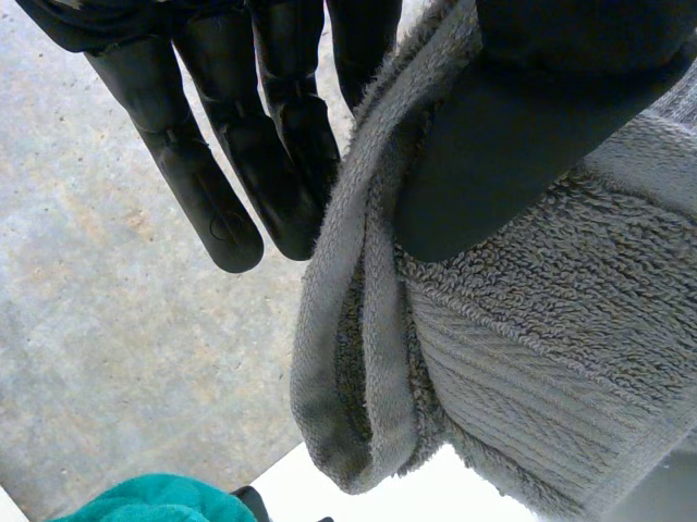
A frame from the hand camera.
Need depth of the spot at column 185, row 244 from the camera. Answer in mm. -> roughly 625 mm
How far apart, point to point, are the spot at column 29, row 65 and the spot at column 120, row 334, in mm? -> roughly 395 mm
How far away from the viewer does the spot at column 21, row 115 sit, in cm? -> roughly 58.2 cm
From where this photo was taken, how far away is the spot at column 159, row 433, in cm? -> roughly 59.9 cm
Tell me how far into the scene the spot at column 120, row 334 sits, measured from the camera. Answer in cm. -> roughly 59.5 cm
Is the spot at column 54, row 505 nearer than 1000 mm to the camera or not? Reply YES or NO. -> YES
